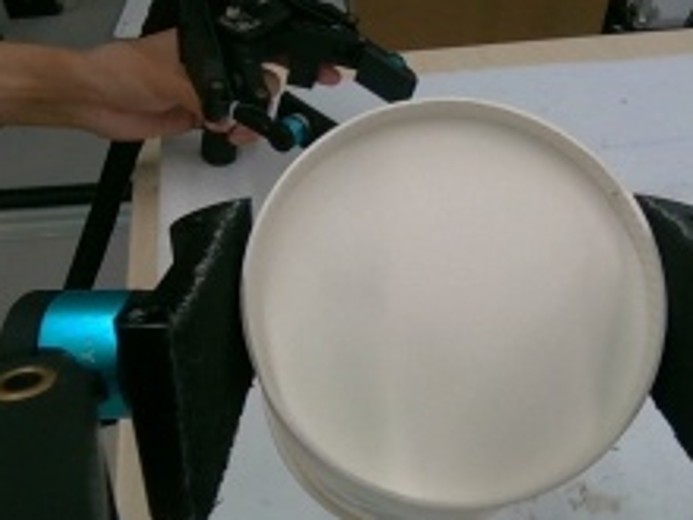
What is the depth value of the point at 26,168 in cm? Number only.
168.8
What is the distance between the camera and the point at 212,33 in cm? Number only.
37.2
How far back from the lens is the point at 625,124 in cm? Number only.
50.3
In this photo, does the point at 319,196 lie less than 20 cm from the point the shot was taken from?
yes
